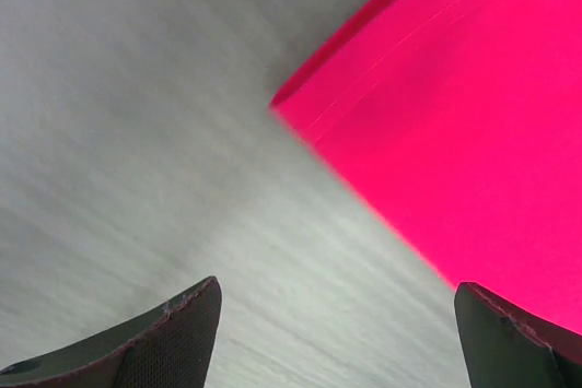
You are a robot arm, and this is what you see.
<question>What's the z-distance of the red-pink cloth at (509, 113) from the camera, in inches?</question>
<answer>7.6 inches</answer>
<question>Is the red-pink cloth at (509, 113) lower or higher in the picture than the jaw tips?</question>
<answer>higher</answer>
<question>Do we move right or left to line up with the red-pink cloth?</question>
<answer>right</answer>
